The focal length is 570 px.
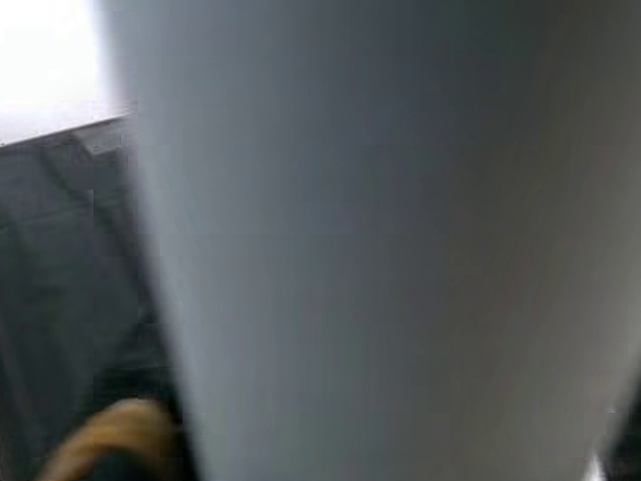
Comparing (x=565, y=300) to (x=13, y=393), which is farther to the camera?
(x=13, y=393)

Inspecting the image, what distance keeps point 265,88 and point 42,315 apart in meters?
0.359

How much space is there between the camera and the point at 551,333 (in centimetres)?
5.4

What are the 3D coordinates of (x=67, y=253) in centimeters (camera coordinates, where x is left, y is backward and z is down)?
(17.6, -40.6, 0.8)

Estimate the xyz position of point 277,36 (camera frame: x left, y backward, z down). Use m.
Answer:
(0.003, -0.041, -0.015)

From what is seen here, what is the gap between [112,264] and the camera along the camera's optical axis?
0.398 meters

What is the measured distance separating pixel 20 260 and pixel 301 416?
396 millimetres

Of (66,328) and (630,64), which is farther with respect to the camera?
(66,328)

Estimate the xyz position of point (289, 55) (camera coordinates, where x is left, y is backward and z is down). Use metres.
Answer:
(0.002, -0.041, -0.014)

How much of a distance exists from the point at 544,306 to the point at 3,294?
393mm

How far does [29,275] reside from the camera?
1.271 feet

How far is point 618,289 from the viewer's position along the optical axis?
0.172ft

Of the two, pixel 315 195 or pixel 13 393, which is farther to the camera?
pixel 13 393

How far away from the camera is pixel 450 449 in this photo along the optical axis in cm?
6.1

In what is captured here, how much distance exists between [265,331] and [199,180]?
0.052 ft

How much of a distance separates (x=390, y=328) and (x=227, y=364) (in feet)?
0.060

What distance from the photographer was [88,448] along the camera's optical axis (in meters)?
0.065

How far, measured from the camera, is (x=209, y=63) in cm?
4.4

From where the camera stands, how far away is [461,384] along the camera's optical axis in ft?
0.184

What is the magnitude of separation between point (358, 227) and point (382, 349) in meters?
0.013

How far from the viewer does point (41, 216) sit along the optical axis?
0.441m
